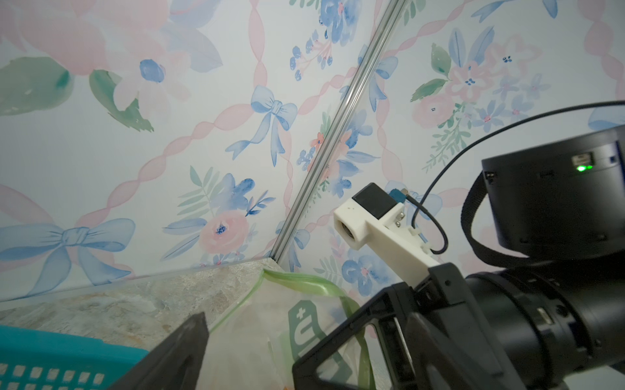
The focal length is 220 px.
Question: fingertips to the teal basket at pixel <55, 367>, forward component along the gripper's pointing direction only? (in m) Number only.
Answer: 0.038

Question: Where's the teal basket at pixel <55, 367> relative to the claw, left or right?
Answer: left

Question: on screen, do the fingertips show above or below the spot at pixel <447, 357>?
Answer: above

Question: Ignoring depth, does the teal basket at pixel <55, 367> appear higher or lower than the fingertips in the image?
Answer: lower

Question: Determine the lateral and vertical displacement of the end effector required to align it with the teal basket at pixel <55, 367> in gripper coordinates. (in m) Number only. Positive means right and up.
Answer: (-0.207, -0.108)

